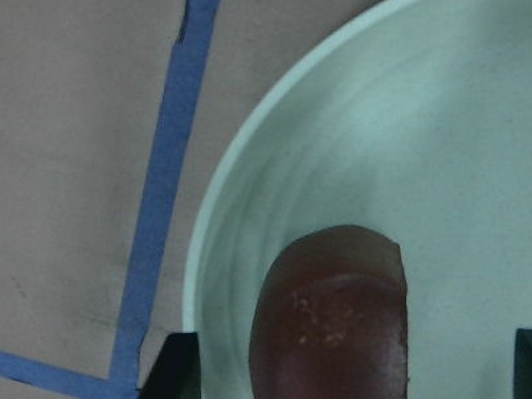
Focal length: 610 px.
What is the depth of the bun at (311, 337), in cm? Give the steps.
Real span ~ 4.0 cm
Opposite edges: (250, 337), (406, 337)
Span in pixels = 406 - 250 = 156 px
Distance = focal length * real span / span in pixels = 610 * 4.0 / 156 = 15.6 cm
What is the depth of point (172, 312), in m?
0.195
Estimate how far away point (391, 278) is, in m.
0.152
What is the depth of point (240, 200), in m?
0.165
